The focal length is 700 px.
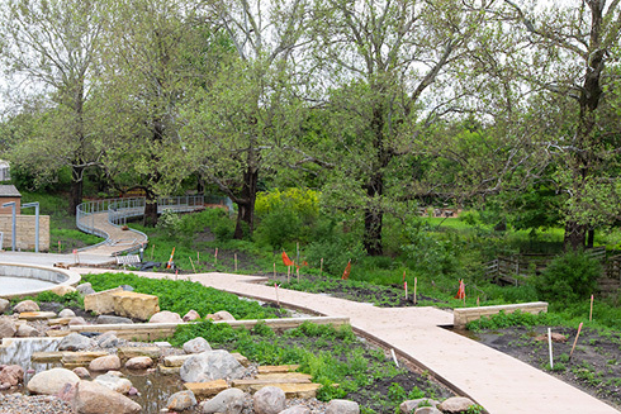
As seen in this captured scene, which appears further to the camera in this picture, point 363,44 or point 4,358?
point 363,44

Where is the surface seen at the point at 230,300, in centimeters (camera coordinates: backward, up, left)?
(-1451, -197, 169)

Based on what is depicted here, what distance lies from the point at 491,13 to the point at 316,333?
13485 millimetres

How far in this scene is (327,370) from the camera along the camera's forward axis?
9.91m

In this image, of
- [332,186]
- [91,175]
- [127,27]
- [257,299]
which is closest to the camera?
[257,299]

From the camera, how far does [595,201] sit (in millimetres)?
18984

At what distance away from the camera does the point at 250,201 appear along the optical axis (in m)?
30.8

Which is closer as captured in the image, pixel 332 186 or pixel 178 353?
pixel 178 353

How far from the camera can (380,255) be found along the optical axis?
2546 centimetres

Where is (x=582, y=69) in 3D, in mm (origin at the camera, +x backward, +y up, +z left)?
(-21635, 4092, -8035)

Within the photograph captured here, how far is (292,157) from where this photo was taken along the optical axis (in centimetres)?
2495

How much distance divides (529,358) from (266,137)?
16.0 metres

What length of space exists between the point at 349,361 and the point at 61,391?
425 centimetres

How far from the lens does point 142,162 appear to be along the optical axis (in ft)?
95.4

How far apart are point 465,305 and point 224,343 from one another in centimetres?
671

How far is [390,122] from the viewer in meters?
24.2

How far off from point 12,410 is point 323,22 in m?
19.7

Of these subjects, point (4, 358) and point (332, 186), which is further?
point (332, 186)

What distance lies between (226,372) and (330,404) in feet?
6.46

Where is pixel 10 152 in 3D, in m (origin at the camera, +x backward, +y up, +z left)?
(-35.92, 2.89, 15.85)

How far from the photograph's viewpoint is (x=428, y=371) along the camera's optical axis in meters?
10.2

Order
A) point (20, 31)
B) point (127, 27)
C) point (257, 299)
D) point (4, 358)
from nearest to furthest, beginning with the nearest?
1. point (4, 358)
2. point (257, 299)
3. point (127, 27)
4. point (20, 31)

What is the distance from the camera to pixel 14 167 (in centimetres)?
4231
